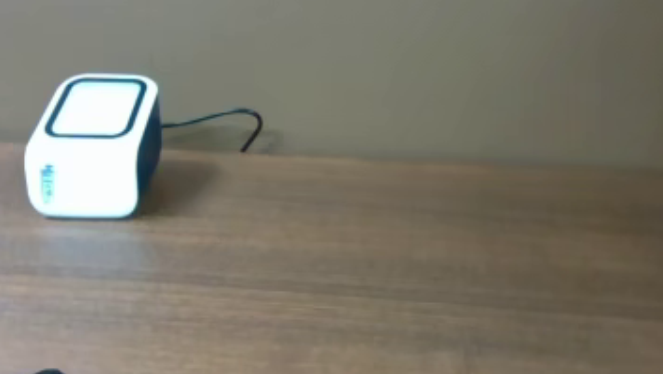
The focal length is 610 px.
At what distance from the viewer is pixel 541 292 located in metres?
0.428

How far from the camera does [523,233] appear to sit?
1.641 ft

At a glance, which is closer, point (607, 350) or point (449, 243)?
point (607, 350)

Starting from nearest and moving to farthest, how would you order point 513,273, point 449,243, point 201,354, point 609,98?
point 201,354 < point 513,273 < point 449,243 < point 609,98

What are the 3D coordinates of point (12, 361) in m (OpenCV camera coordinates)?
(-0.185, 0.101, 0.365)

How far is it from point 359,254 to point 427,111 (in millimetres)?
209

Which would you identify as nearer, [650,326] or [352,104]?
[650,326]

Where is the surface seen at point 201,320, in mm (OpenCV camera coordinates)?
(-82, 86, 399)

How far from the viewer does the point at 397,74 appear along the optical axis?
0.603 metres

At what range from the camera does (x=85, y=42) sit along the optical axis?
616mm

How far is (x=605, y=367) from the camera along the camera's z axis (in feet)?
1.181

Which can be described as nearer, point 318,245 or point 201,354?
point 201,354

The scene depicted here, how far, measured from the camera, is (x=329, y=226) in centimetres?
50.6

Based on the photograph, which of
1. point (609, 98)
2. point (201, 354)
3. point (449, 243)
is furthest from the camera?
point (609, 98)

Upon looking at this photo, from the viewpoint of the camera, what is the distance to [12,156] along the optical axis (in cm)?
62.0

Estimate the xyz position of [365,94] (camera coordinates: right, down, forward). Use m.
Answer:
(0.035, -0.093, 0.614)

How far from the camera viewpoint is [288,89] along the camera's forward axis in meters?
0.620

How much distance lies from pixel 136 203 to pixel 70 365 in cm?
17.2

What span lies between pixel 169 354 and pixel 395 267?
17.2 cm

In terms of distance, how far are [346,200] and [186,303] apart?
0.185 metres

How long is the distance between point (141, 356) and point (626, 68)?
503 mm

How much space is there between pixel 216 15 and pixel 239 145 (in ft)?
0.444

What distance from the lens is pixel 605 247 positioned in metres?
0.483
